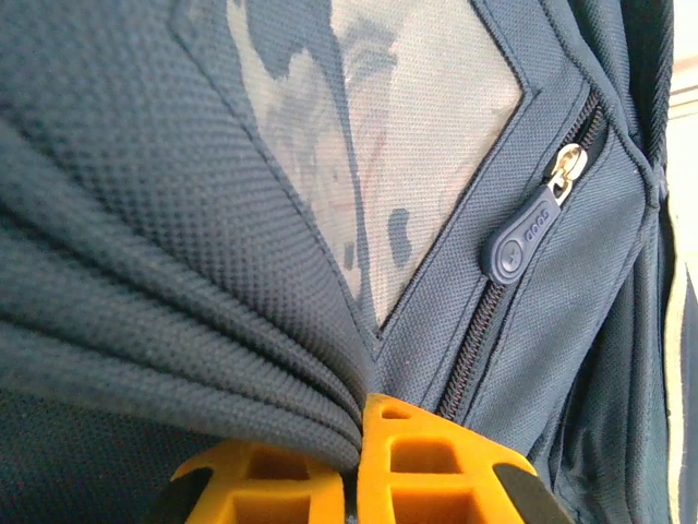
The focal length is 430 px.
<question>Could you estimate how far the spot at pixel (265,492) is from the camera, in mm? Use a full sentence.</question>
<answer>From the lens, the spot at pixel (265,492) is about 59 millimetres away.</answer>
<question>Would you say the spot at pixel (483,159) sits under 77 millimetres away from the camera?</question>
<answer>no</answer>
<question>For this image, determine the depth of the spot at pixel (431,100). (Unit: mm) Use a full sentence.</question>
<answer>Along the camera's viewing axis, the spot at pixel (431,100) is 113 millimetres out.</answer>
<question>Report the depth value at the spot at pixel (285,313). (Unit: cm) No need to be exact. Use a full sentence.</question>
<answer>Along the camera's viewing axis, the spot at pixel (285,313) is 6 centimetres out.</answer>
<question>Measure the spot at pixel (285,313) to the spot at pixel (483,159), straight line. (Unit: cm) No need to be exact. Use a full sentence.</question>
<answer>The distance separating the spot at pixel (285,313) and the spot at pixel (483,159) is roughly 9 centimetres.</answer>
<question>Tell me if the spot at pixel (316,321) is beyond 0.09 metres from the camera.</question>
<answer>no</answer>
